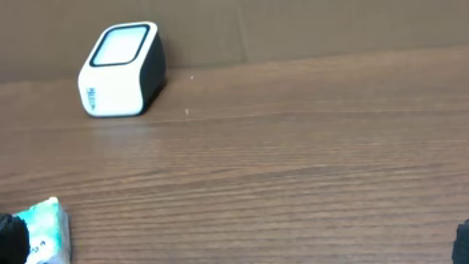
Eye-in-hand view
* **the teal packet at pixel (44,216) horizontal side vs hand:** left
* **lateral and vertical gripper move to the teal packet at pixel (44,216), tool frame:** left: 17.3cm, then down: 18.3cm
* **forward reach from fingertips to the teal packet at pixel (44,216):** 20.7cm
